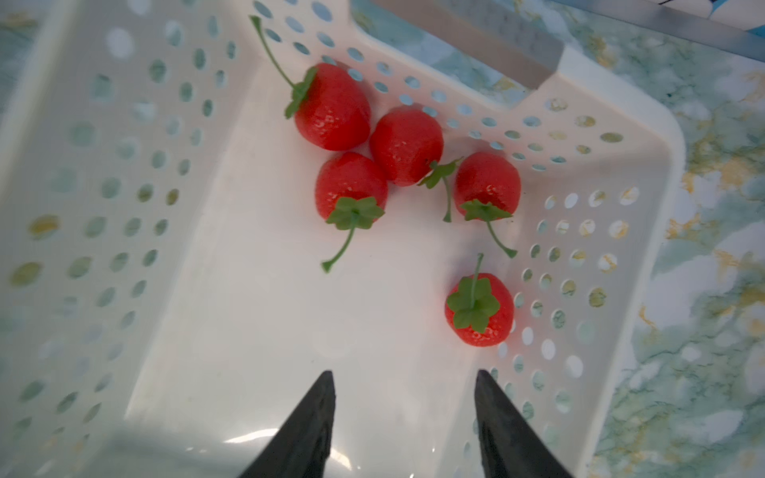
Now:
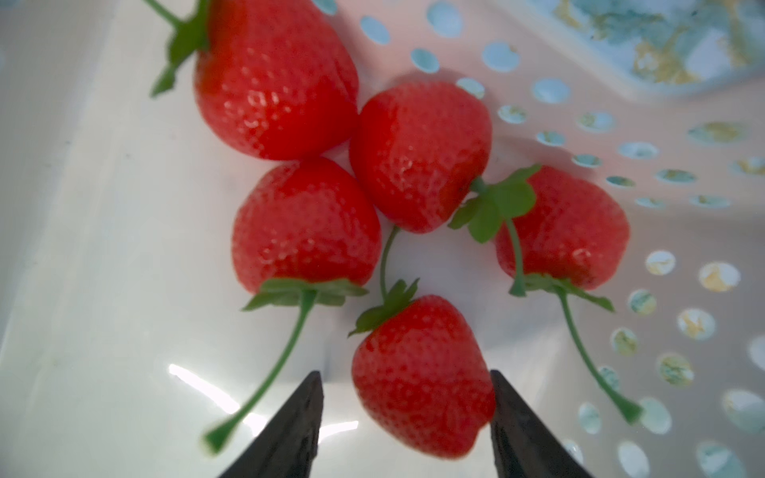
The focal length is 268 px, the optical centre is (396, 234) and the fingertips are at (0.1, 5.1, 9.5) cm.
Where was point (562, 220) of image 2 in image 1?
[482, 174]
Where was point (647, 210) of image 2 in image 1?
[540, 172]
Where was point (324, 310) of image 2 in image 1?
[360, 231]
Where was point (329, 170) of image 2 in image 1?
[359, 155]
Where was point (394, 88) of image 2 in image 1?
[391, 113]
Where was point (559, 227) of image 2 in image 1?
[480, 177]
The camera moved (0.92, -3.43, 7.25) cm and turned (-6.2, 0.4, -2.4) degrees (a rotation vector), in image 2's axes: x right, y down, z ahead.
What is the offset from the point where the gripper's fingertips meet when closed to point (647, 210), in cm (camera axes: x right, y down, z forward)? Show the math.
Same point in image 1: (540, 172)
Lens distortion: small
With the camera's turn undone = (540, 172) rotated by (6.2, -0.4, 2.4) degrees = (545, 147)
Parallax in x = 545 - 647 = -102 px
Pixels from centre = 545 - 396 = 149 px
Depth = (focal length × move right - pixels from centre × move ahead) / parallax = (268 × 0.92 - 149 × 7.25) / (-102) = (246.56 - 1080.25) / (-102) = -833.69 / (-102) = 8.2 cm
Right of the camera = (x - centre x) × depth / focal length = (647 - 396) × 8.2 / 268 = 7.7 cm
Down from the camera = (y - centre y) × depth / focal length = (210 - 234) × 8.2 / 268 = -0.7 cm
Offset = (right, down, depth) - fingertips = (7.7, -0.7, 8.2) - (0.1, 5.1, 9.5) = (7.6, -5.8, -1.3) cm
Between the fingers? no
